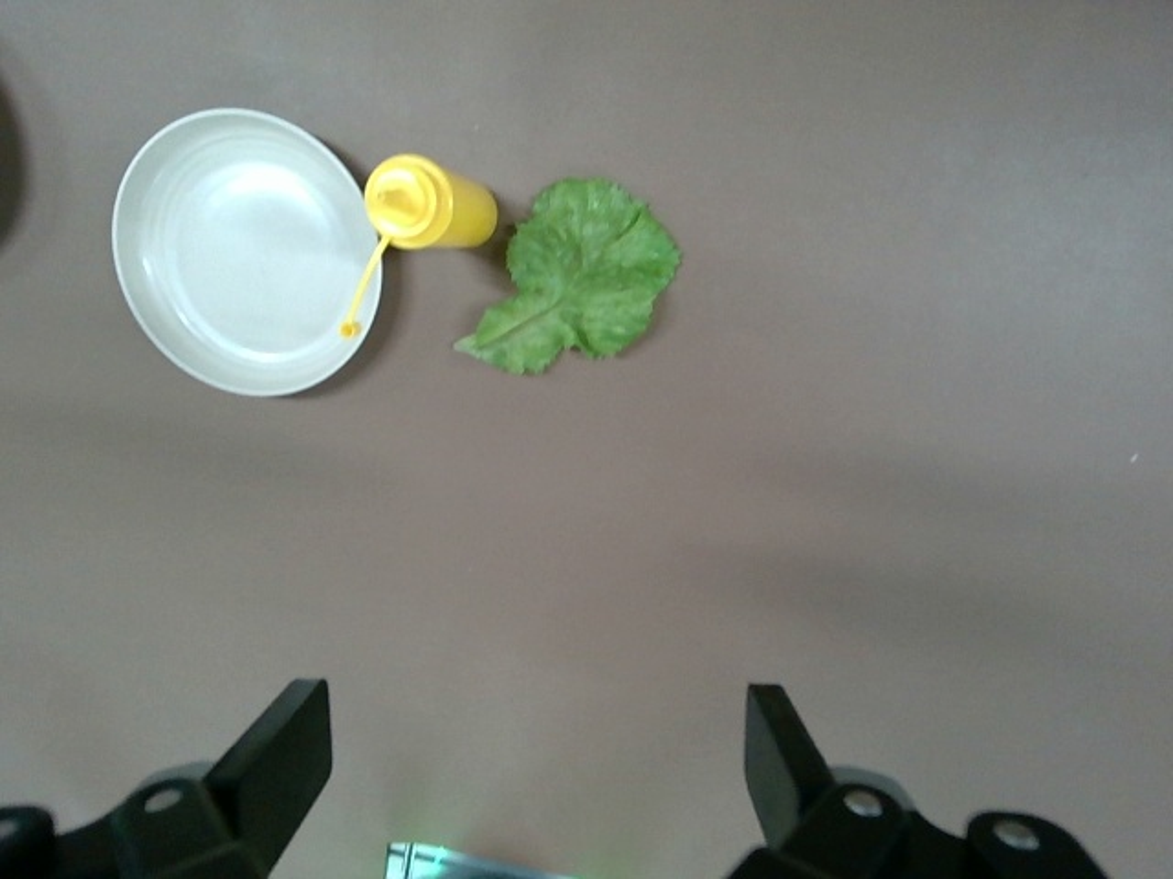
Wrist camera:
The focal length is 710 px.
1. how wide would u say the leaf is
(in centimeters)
about 11 centimetres
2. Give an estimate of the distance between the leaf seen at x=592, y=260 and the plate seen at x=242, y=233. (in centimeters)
about 26 centimetres
